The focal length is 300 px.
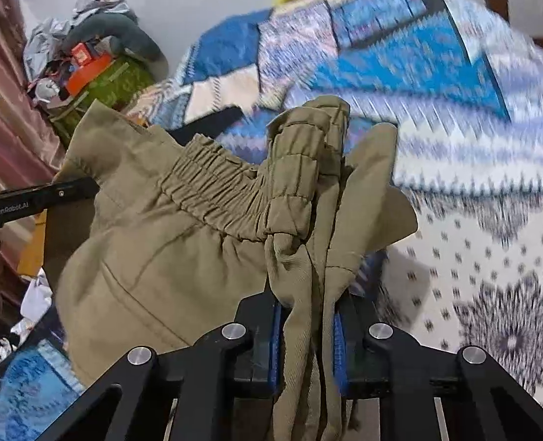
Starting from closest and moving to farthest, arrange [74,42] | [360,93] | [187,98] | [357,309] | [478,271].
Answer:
[357,309]
[478,271]
[360,93]
[187,98]
[74,42]

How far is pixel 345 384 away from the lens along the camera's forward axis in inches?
2.57

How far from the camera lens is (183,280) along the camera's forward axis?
0.531 feet

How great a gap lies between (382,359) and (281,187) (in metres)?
0.072

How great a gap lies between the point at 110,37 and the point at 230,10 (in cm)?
66.6

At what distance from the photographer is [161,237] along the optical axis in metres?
0.177

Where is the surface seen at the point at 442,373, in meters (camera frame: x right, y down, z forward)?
(0.043, 0.041, 0.063)

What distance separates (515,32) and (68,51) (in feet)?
6.400

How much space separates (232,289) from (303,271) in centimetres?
7.1

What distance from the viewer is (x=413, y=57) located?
0.324 m

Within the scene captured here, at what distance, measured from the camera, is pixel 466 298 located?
180 millimetres

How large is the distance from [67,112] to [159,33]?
0.681 m

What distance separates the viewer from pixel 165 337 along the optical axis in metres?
0.149

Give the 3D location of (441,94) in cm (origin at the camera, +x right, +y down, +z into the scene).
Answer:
(18.6, -13.8, 27.8)

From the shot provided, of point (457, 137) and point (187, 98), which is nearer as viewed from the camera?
point (457, 137)

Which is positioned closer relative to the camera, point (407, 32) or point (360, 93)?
point (360, 93)

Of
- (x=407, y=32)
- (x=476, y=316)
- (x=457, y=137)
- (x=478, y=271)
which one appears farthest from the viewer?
(x=407, y=32)

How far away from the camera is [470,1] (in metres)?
0.326

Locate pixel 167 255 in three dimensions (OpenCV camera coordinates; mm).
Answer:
(-60, 21, 170)

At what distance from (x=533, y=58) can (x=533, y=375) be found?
1.256 feet

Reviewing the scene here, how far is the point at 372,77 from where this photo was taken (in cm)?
31.4

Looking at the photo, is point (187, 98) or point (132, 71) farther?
point (132, 71)

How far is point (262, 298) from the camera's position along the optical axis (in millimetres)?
97
